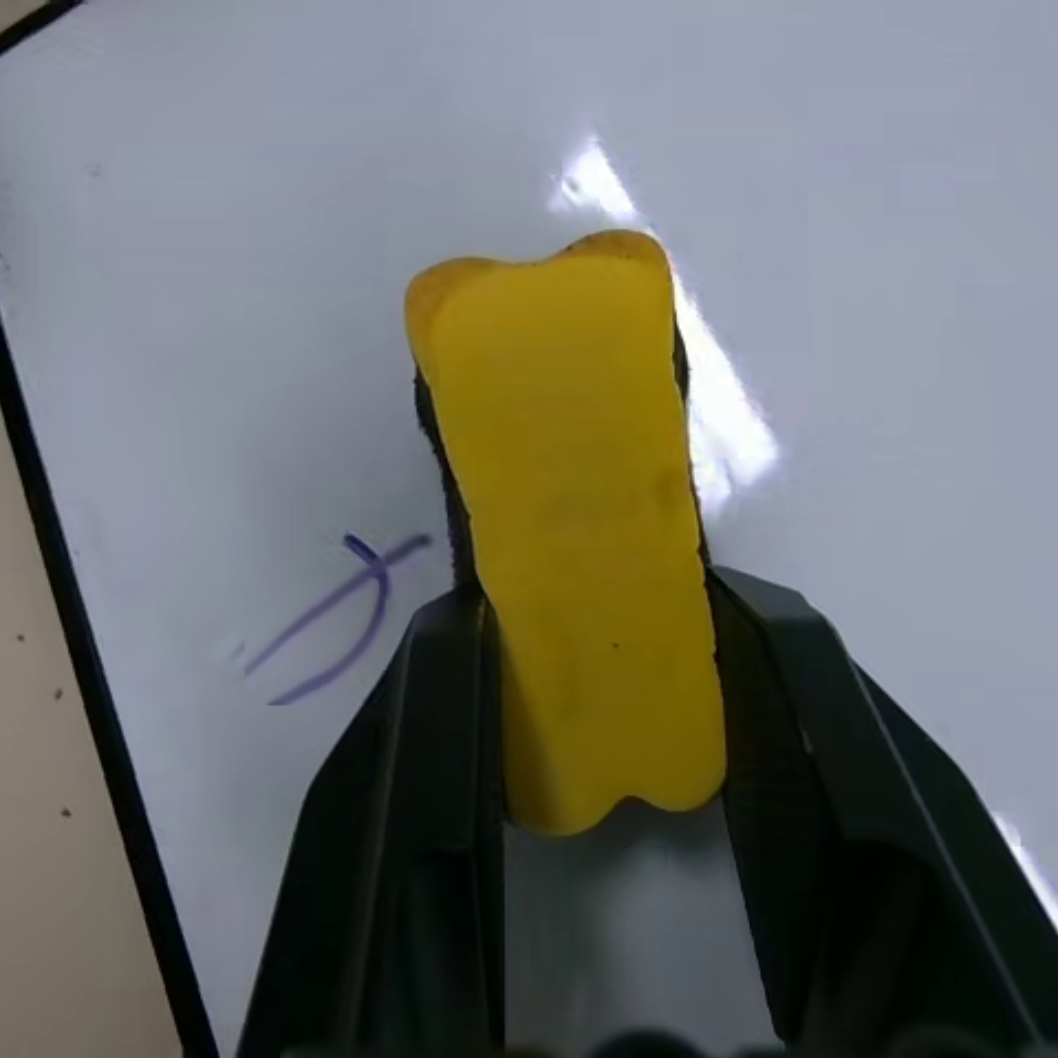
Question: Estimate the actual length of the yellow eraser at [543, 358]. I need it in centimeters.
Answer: I'd say 5.6 cm.

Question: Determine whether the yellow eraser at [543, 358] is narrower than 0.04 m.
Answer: Yep

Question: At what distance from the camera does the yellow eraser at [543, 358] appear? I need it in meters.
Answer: The camera is 0.090 m from the yellow eraser at [543, 358].

